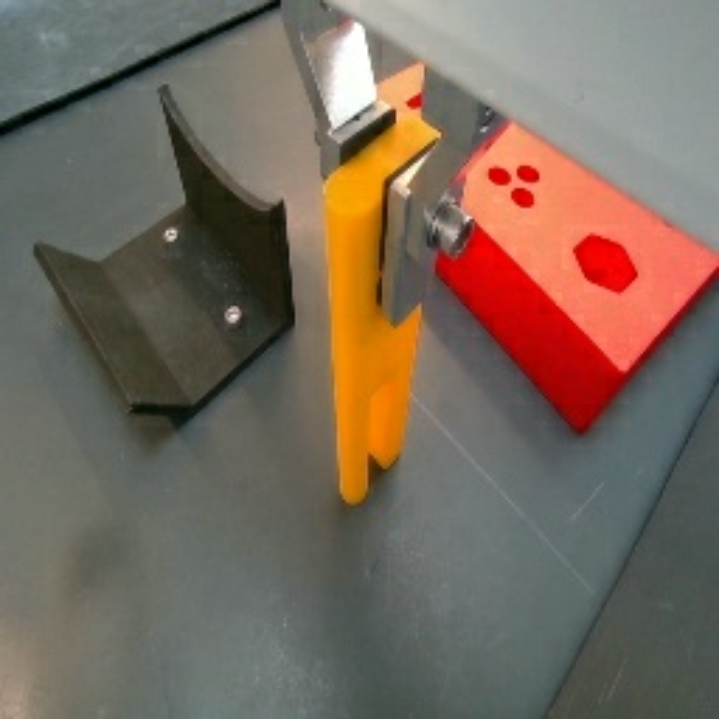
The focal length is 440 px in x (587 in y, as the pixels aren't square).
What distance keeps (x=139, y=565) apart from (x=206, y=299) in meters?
0.129

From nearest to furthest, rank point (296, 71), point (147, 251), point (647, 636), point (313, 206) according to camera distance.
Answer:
1. point (647, 636)
2. point (147, 251)
3. point (313, 206)
4. point (296, 71)

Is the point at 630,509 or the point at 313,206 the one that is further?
the point at 313,206

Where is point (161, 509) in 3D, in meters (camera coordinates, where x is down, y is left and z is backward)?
(0.058, 0.100, -0.231)

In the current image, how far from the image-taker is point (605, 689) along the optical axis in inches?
7.18

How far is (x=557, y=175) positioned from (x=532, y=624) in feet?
0.682

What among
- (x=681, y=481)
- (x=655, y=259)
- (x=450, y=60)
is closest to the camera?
(x=450, y=60)

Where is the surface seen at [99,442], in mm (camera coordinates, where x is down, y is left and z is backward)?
(34, 143, -248)

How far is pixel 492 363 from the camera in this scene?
0.920 feet

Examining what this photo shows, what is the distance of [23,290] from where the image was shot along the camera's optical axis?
0.296 m

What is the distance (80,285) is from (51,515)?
3.97 inches

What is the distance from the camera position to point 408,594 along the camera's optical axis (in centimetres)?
21.7

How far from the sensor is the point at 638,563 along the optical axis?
21.4 cm

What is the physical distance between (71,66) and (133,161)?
10.9cm

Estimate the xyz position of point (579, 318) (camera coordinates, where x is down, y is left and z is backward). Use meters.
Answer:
(-0.017, -0.122, -0.233)

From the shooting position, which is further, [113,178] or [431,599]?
[113,178]

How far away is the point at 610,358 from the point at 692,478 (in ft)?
0.226

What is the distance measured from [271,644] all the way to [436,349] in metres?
0.161

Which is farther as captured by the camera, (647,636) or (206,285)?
(206,285)

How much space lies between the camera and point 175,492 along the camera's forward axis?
0.236m

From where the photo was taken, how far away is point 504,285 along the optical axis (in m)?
0.265

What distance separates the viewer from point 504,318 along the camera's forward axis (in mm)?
275

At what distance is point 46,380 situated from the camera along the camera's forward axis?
265mm
